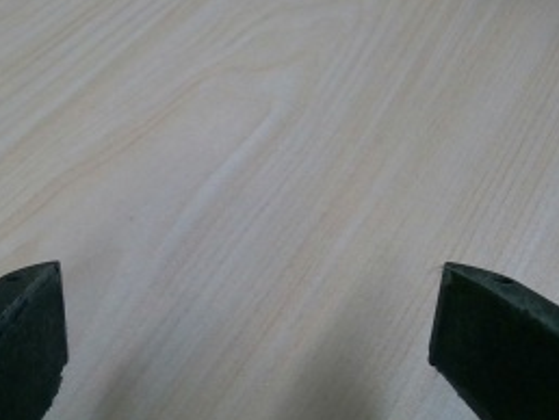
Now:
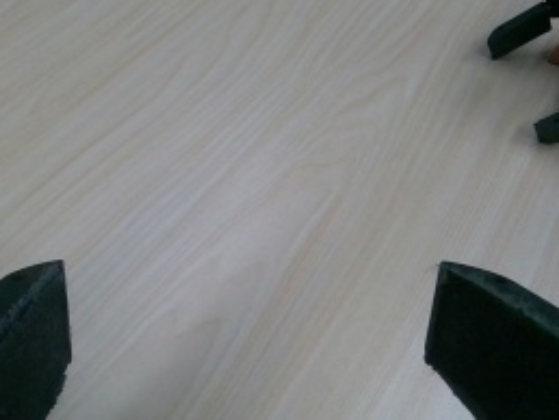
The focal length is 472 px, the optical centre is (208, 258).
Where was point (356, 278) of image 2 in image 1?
[306, 273]
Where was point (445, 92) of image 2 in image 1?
out of view
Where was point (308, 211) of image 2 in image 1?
[224, 148]
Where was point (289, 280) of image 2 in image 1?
[170, 281]
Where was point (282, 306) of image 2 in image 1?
[150, 336]
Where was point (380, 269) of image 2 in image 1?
[356, 254]
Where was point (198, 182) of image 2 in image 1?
[29, 108]
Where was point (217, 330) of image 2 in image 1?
hidden
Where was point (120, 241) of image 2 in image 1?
out of view
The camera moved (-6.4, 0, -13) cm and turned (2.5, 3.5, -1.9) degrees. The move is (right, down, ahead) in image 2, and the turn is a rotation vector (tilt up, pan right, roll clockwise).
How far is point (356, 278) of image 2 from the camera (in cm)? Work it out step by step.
Same point in image 1: (306, 273)
Lens distortion: small
Corrected for the turn = (306, 273) rotated by (-2.5, -3.5, 1.9) degrees = (276, 296)
Disparity in x = 276 − 356 = -80 px
Pixels from centre = 276 − 208 = 68 px
Depth = (focal length × move right − pixels from centre × move ahead) ÷ disparity = (472 × (-6.4) − 68 × (-13)) ÷ (-80) = (-3020.8 − (-884)) ÷ (-80) = -2136.8 ÷ (-80) = 26.7 cm
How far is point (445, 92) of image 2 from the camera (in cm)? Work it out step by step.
Same point in image 1: out of view, so can't triangulate
Depth ≈ 34.3 cm
